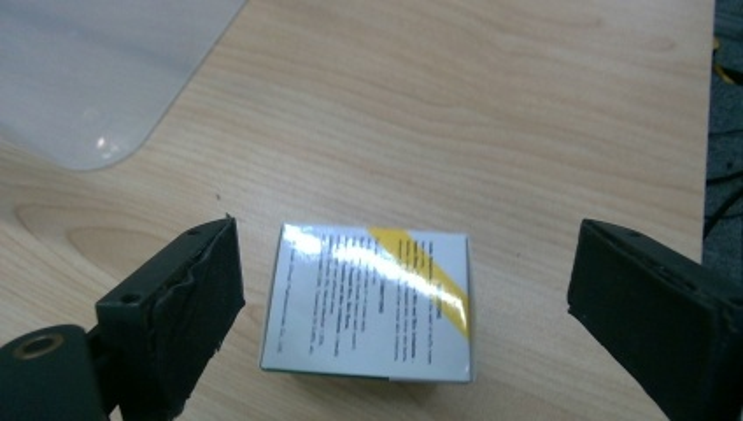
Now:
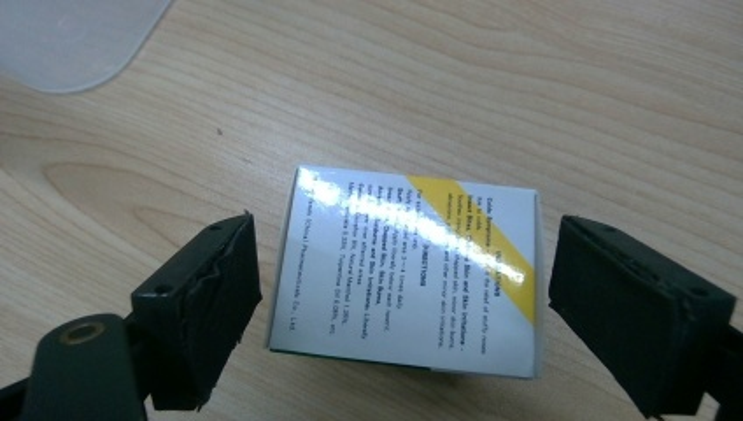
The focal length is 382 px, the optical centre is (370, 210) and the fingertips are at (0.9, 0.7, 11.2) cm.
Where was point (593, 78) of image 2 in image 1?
[524, 141]
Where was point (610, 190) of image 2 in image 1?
[544, 232]
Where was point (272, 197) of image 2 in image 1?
[262, 249]
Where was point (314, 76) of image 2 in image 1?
[296, 148]
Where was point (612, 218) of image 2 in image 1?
[548, 255]
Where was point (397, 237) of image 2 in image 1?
[360, 275]
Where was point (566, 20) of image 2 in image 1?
[500, 97]
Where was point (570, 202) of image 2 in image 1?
[512, 243]
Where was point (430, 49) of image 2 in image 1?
[391, 124]
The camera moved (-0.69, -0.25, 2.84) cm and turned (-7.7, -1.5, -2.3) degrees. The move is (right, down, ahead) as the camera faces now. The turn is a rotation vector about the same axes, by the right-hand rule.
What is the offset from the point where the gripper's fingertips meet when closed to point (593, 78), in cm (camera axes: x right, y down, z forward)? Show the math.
Match in image 1: (524, 141)
Lens distortion: small
Corrected for the turn = (524, 141) rotated by (7.7, 1.5, 2.3) degrees = (545, 92)
Disparity in x = 545 - 593 = -48 px
Pixels from centre = 545 - 370 = 175 px
Depth = (focal length * move right - pixels from centre * move ahead) / disparity = (382 * (-0.69) - 175 * 2.84) / (-48) = (-263.58 - 497) / (-48) = -760.58 / (-48) = 15.8 cm
Right of the camera = (x - centre x) * depth / focal length = (593 - 370) * 15.8 / 382 = 9.2 cm
Down from the camera = (y - centre y) * depth / focal length = (78 - 210) * 15.8 / 382 = -5.5 cm
Offset = (right, down, depth) - fingertips = (9.2, -5.5, 15.8) - (0.9, 0.7, 11.2) = (8.3, -6.2, 4.6) cm
If I closed now, would that point be between the fingertips? no
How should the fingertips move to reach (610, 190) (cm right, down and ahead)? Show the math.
Match in image 1: (544, 232)
Lens distortion: small
Corrected for the turn = (544, 232) rotated by (7.7, 1.5, 2.3) degrees = (556, 188)
Disparity in x = 556 - 610 = -54 px
Pixels from centre = 556 - 370 = 186 px
Depth = (focal length * move right - pixels from centre * move ahead) / disparity = (382 * (-0.69) - 186 * 2.84) / (-54) = (-263.58 - 528.24) / (-54) = -791.82 / (-54) = 14.7 cm
Right of the camera = (x - centre x) * depth / focal length = (610 - 370) * 14.7 / 382 = 9.2 cm
Down from the camera = (y - centre y) * depth / focal length = (190 - 210) * 14.7 / 382 = -0.8 cm
Offset = (right, down, depth) - fingertips = (9.2, -0.8, 14.7) - (0.9, 0.7, 11.2) = (8.3, -1.5, 3.5) cm
If I closed now, would that point be between the fingertips? no
